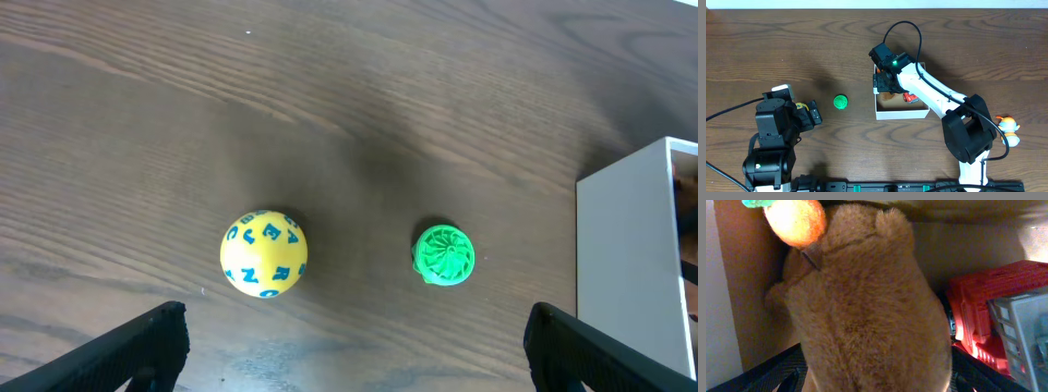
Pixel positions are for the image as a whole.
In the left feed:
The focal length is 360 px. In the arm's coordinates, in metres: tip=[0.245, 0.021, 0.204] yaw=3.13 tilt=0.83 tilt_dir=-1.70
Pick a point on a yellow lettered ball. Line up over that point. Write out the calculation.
Yellow lettered ball: pixel (263, 254)
Where the gripper would land: (317, 327)
Offset right in the image: about -0.041 m
Offset up in the image: about 0.048 m
Image right, in the arm's axes = (cos(yaw), sin(yaw)) = (cos(3.13), sin(3.13)) = (-1.000, 0.012)
Image up, in the arm's axes = (-sin(yaw), cos(yaw)) = (-0.012, -1.000)
Move = offset right * image right + offset up * image up = -0.041 * (-1.000, 0.012) + 0.048 * (-0.012, -1.000) = (0.040, -0.048) m
Target = tip + move = (0.245, 0.021) + (0.040, -0.048) = (0.285, -0.027) m
Distance to move = sqrt(0.040^2 + (-0.048)^2) = 0.062 m
Lined up before the move (within 0.02 m)? 0.062 >= 0.02, so no
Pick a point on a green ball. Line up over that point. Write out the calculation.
Green ball: pixel (444, 255)
Where the gripper would land: (317, 327)
Offset right in the image: about 0.104 m
Offset up in the image: about 0.058 m
Image right, in the arm's axes = (cos(yaw), sin(yaw)) = (cos(3.13), sin(3.13)) = (-1.000, 0.012)
Image up, in the arm's axes = (-sin(yaw), cos(yaw)) = (-0.012, -1.000)
Move = offset right * image right + offset up * image up = 0.104 * (-1.000, 0.012) + 0.058 * (-0.012, -1.000) = (-0.105, -0.057) m
Target = tip + move = (0.245, 0.021) + (-0.105, -0.057) = (0.140, -0.036) m
Distance to move = sqrt((-0.105)^2 + (-0.057)^2) = 0.119 m
Lined up before the move (within 0.02 m)? 0.119 >= 0.02, so no
